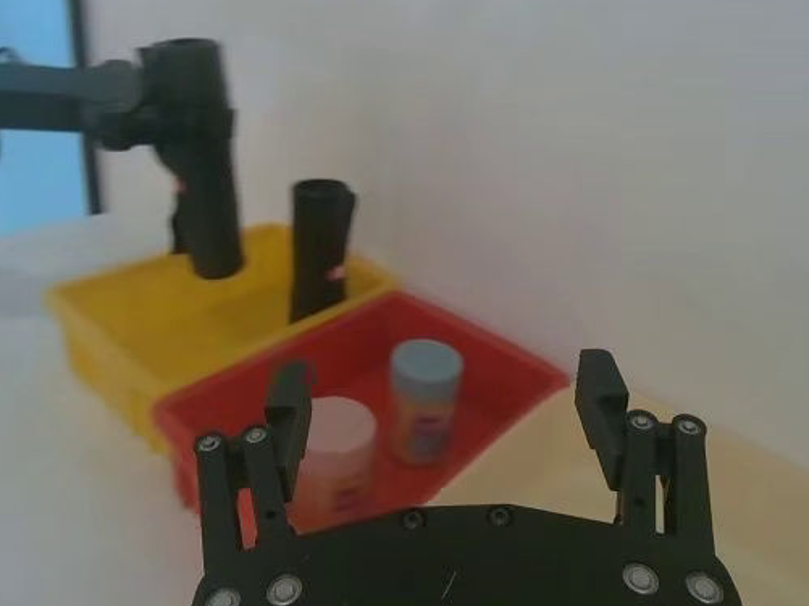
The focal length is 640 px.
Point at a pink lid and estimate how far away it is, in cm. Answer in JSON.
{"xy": [341, 440], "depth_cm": 36.4}
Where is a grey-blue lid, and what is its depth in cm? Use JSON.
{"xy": [423, 364], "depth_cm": 44.1}
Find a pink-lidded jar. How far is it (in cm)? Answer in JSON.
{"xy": [335, 480], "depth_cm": 36.4}
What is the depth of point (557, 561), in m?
0.106
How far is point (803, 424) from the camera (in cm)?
38.9
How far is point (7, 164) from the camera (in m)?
1.354
